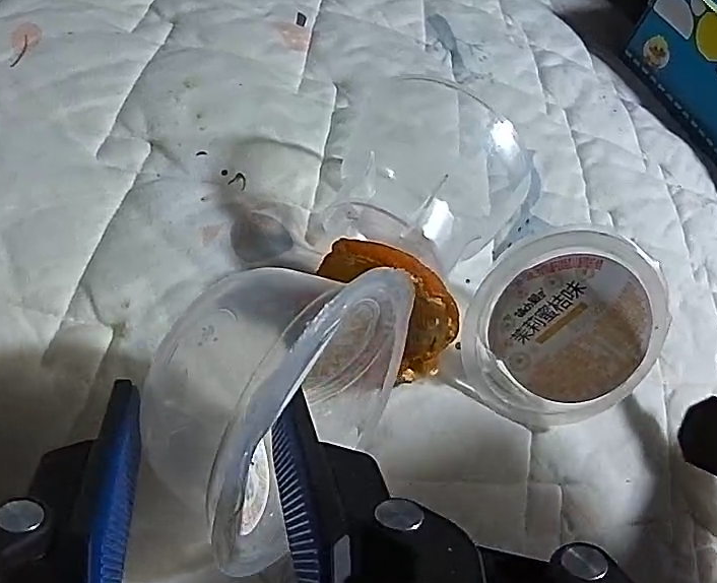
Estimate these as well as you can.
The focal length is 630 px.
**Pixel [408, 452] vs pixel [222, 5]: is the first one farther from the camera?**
No.

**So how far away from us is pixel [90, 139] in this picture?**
Judging by eye, pixel [90, 139] is 0.197 m from the camera.

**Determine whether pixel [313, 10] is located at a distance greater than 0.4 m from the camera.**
No.

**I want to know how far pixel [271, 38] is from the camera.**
Pixel [271, 38] lies at roughly 0.271 m from the camera.

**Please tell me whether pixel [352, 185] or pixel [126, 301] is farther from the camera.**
Between pixel [352, 185] and pixel [126, 301], the more distant from the lens is pixel [352, 185].

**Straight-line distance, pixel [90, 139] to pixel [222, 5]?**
From pixel [90, 139] to pixel [222, 5] it is 0.116 m.

